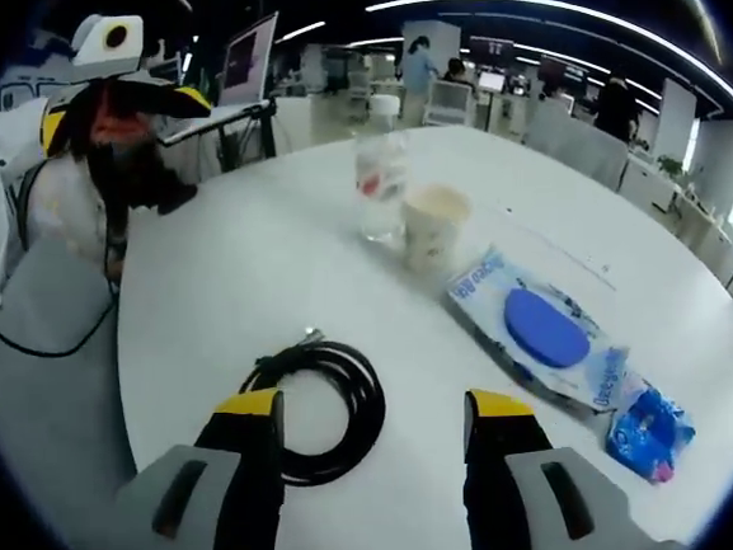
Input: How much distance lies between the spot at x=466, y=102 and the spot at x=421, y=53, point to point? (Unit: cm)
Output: about 101.5 cm
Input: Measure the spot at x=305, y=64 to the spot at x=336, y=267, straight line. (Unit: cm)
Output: about 515.8 cm
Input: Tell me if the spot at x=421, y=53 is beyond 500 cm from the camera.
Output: no
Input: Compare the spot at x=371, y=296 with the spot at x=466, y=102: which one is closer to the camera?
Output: the spot at x=371, y=296
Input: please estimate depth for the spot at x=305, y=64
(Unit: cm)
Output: about 364.8 cm
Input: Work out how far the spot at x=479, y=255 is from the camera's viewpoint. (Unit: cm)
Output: about 31.7 cm
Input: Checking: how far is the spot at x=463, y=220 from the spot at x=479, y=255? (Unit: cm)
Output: about 10.1 cm
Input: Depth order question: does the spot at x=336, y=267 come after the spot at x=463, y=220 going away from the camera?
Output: yes
